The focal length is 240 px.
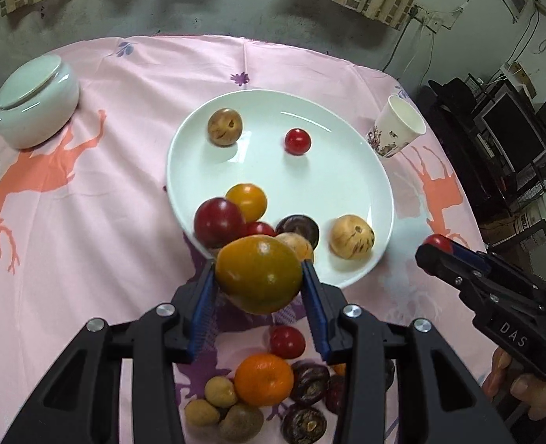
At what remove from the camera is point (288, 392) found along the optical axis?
156mm

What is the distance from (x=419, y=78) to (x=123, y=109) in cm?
137.1

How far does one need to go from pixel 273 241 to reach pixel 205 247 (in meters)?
0.088

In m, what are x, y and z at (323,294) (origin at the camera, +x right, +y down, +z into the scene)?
(0.021, 0.029, 0.093)

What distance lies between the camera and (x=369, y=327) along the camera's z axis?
7.2 centimetres

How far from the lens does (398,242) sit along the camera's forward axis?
0.930 feet

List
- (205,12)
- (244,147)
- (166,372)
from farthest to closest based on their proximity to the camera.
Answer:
1. (205,12)
2. (244,147)
3. (166,372)

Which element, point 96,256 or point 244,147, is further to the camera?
point 244,147

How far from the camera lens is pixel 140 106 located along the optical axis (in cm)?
25.2

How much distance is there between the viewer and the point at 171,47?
312 mm

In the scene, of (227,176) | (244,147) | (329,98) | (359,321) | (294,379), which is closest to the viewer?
(359,321)

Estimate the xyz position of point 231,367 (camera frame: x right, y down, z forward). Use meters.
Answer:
(-0.033, 0.126, 0.180)

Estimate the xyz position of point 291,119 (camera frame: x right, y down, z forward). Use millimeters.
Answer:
(26, -136, 303)

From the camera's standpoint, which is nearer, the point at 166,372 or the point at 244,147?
the point at 166,372

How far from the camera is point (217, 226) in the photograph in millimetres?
171

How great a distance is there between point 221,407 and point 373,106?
0.495 metres

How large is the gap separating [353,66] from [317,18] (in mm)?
504

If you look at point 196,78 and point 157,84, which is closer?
point 157,84

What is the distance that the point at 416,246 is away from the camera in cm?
28.7

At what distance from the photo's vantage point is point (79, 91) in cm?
22.8

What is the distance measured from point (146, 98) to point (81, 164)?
0.404ft

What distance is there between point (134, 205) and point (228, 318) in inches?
5.47

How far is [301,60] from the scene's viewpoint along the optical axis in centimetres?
39.0
